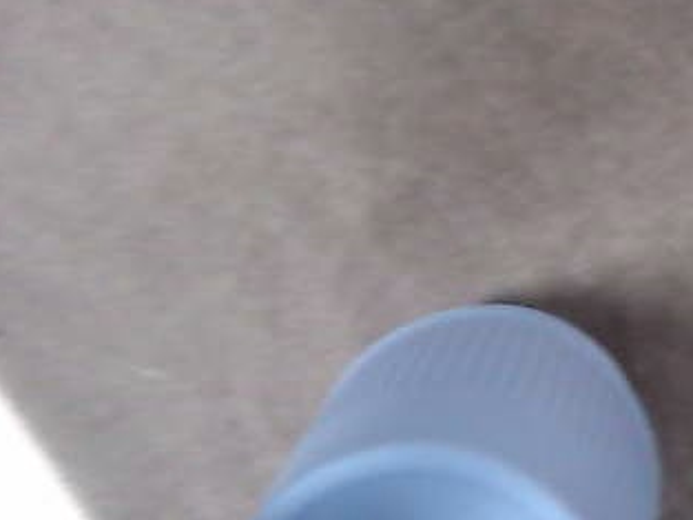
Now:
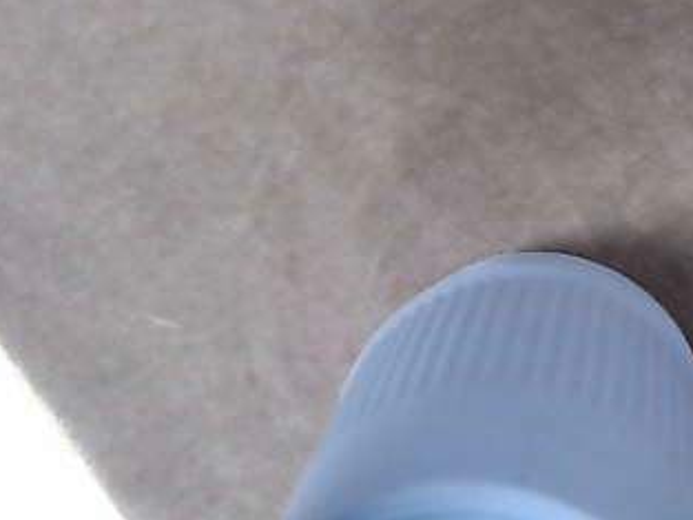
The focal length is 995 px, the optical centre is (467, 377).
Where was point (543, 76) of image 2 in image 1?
[496, 150]
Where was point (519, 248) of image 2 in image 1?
[476, 301]
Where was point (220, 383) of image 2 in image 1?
[206, 427]
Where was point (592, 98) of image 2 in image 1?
[538, 169]
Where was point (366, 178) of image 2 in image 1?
[341, 240]
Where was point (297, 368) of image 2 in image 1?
[278, 412]
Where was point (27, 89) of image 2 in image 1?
[40, 166]
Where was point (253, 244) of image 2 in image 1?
[239, 300]
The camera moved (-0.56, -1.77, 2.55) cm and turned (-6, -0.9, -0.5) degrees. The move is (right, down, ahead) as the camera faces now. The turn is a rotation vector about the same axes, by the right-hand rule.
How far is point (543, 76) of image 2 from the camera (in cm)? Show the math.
In image 1: (496, 150)
Lens distortion: small
Without the rotation = (496, 150) rotated by (6, 0.9, 0.5) degrees = (515, 37)
Disparity in y = 37 - 76 = -39 px
Pixels from centre = 37 - 377 = -340 px
Depth = (focal length * move down - pixels from centre * move ahead) / disparity = (995 * (-1.77) - (-340) * 2.55) / (-39) = (-1761.15 - (-867)) / (-39) = -894.15 / (-39) = 22.9 cm
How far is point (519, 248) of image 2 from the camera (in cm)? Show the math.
In image 1: (476, 301)
Lens distortion: small
Without the rotation = (476, 301) rotated by (6, 0.9, 0.5) degrees = (493, 195)
Disparity in y = 195 - 248 = -53 px
Pixels from centre = 195 - 377 = -182 px
Depth = (focal length * move down - pixels from centre * move ahead) / disparity = (995 * (-1.77) - (-182) * 2.55) / (-53) = (-1761.15 - (-464.1)) / (-53) = -1297.05 / (-53) = 24.5 cm
